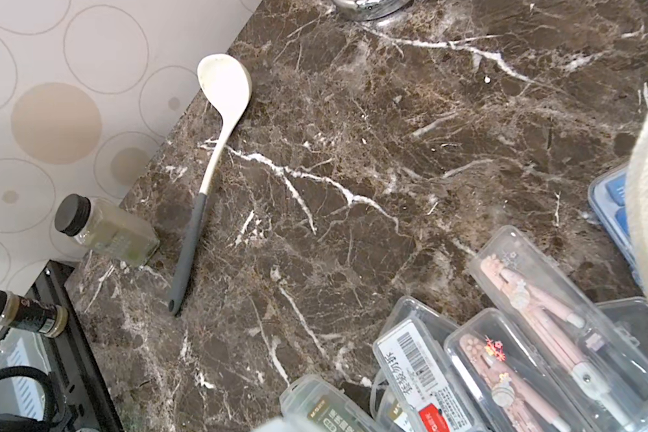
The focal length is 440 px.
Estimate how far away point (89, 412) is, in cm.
48.9
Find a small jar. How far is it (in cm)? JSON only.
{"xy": [100, 227], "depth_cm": 47.5}
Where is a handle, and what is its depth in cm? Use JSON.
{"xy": [200, 202], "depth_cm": 50.1}
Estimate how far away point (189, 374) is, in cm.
44.8
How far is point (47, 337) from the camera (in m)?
0.58
